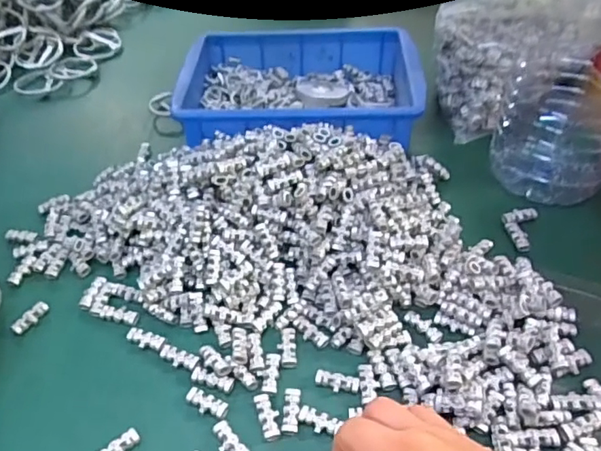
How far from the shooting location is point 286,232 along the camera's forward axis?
1.436ft

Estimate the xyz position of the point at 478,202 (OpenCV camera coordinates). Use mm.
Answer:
(165, -21, 504)

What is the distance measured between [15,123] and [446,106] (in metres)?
0.510

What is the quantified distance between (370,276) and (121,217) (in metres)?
0.216

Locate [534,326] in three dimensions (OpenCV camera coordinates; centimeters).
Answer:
(16.5, 7.1, 38.6)

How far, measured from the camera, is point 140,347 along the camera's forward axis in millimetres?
392

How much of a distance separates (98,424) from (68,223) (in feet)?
0.674

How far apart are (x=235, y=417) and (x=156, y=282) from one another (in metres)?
0.125

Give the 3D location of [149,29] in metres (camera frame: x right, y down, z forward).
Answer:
(-0.227, -0.295, 0.792)

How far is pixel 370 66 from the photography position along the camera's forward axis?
63.3cm

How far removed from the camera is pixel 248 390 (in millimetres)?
364

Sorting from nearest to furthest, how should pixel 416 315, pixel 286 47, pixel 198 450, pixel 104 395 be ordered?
1. pixel 198 450
2. pixel 104 395
3. pixel 416 315
4. pixel 286 47

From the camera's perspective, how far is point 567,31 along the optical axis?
57.2cm

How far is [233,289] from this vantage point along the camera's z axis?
412 mm

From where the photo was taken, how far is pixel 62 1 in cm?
73.8

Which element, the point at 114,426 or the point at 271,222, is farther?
the point at 271,222

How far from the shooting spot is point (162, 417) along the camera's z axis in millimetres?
356

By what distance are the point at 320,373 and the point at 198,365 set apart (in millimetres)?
87

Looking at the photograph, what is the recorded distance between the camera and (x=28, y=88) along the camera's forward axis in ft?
2.220

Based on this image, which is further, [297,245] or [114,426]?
[297,245]

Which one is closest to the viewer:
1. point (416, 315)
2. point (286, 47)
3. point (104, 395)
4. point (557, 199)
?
point (104, 395)

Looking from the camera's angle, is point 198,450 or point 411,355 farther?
point 411,355
